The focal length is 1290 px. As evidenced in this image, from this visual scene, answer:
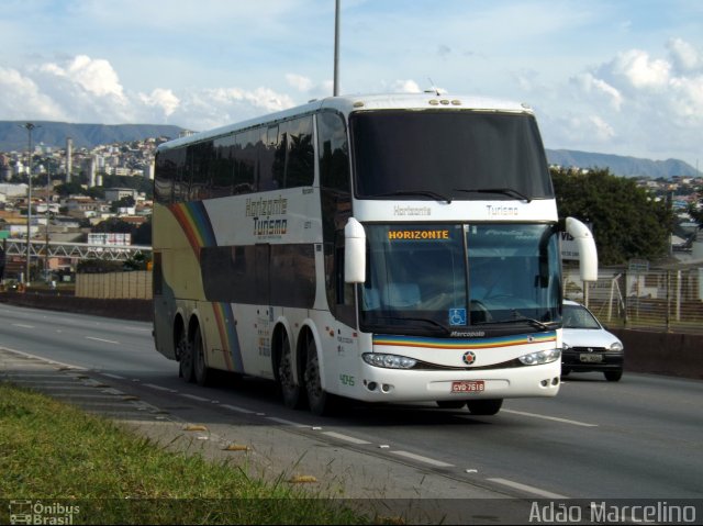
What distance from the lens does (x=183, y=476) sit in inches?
392

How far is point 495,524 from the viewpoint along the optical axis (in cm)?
903

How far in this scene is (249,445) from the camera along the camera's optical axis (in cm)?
1355

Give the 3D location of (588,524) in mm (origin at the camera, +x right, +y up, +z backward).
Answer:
(1681, -1857, -9195)

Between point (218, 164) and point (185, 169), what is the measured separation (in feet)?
6.11

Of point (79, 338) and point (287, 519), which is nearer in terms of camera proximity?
point (287, 519)

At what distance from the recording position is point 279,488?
31.6 feet

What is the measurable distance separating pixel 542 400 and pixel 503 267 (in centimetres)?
497

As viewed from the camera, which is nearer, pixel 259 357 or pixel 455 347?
pixel 455 347

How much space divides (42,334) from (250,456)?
98.3ft

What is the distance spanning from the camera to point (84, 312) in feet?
215

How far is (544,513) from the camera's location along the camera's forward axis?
9.57 m

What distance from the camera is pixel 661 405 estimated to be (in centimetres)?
1888

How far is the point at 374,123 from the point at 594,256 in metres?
3.03

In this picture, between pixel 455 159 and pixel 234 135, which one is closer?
pixel 455 159

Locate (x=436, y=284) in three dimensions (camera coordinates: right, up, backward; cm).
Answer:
(98, -25, -1491)

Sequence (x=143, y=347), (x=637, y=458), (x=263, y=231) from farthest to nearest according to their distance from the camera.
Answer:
1. (x=143, y=347)
2. (x=263, y=231)
3. (x=637, y=458)

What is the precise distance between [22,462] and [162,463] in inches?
43.7

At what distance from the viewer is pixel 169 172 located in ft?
77.3

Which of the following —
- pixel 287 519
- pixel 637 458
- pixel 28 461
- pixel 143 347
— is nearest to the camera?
pixel 287 519

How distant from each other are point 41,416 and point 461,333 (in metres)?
4.76

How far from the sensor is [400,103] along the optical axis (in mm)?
15547

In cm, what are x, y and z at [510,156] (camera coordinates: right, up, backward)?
(190, 128, -1551)
